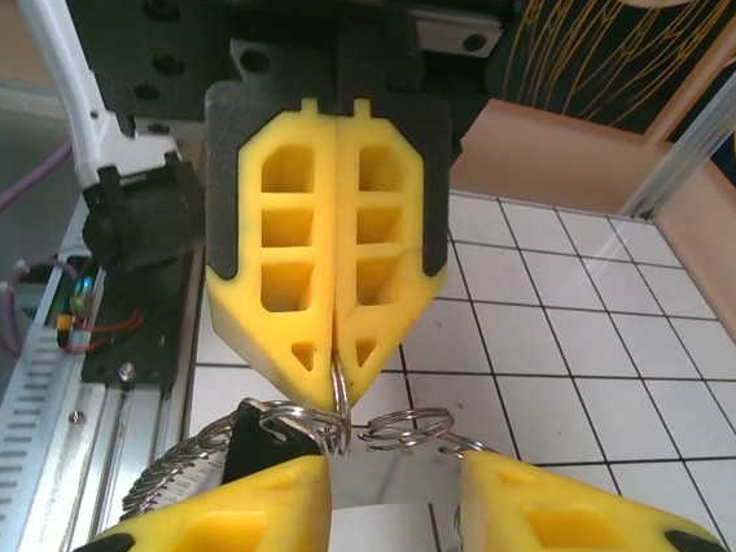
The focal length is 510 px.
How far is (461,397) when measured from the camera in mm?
506

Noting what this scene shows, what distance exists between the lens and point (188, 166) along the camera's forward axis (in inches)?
15.84

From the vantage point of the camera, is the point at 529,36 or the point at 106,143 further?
the point at 529,36

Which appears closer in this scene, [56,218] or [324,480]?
[324,480]

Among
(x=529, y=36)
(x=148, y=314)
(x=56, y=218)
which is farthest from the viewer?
(x=529, y=36)

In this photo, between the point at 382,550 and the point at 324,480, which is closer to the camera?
the point at 324,480

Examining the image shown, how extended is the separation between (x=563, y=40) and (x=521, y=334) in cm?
39.8

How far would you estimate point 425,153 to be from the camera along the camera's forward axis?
0.115 metres

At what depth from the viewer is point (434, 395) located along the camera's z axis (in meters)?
0.499

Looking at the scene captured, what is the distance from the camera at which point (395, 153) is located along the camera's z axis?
0.113m

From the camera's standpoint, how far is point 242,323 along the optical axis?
103 mm

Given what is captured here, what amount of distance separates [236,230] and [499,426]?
0.449m

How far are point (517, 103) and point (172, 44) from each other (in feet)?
2.302

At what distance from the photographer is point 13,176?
21.21 inches

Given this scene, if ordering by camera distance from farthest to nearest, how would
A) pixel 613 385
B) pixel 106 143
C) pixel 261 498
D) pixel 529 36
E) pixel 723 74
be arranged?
pixel 723 74
pixel 529 36
pixel 613 385
pixel 106 143
pixel 261 498

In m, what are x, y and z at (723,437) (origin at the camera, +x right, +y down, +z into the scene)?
(0.409, 0.185, 0.564)

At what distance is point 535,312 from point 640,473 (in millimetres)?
207

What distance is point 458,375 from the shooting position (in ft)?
1.718

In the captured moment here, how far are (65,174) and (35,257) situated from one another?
0.122 meters

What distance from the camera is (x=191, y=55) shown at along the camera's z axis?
4.60 inches

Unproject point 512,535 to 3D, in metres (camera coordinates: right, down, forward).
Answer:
(0.018, 0.032, 0.061)

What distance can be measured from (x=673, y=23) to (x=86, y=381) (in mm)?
802

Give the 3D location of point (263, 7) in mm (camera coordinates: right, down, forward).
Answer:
(-22, -56, 108)
